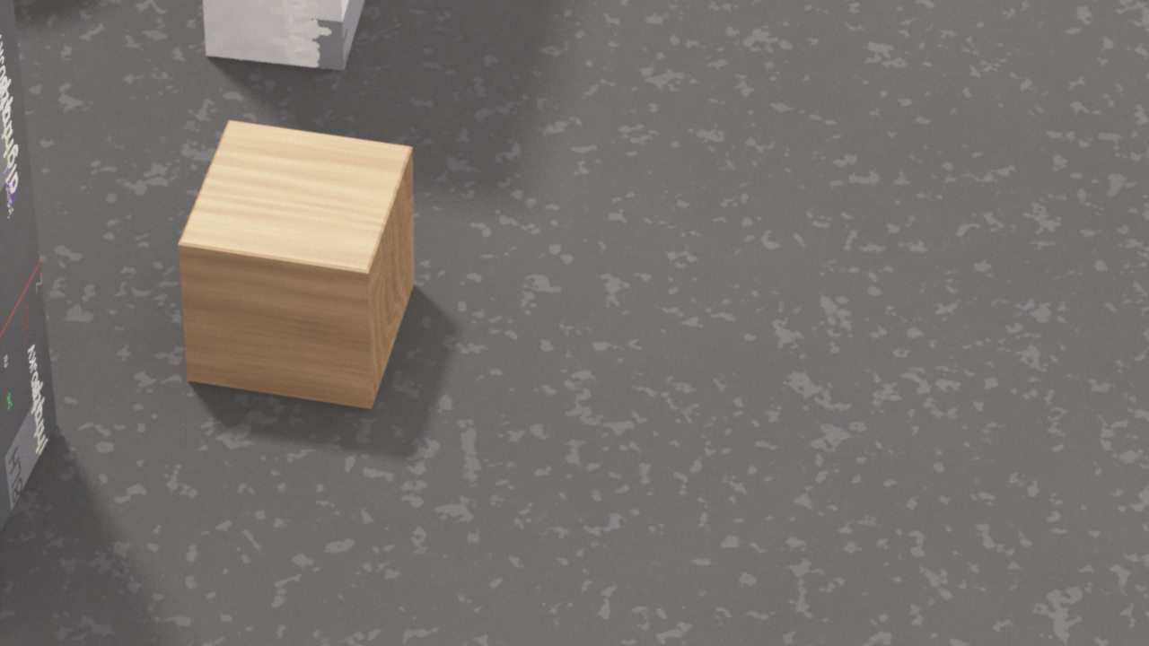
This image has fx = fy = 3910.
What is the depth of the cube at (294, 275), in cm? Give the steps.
Actual size ≈ 6.3 cm
Edges: (277, 394), (315, 133)
Size in pixels = √((315 - 277)² + (394 - 133)²) = 264 px
Depth = focal length × actual size / size in pixels = 3910 × 6.3 / 264 = 93.3 cm
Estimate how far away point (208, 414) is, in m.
0.93
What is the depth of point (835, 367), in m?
0.95
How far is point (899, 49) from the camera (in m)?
1.03
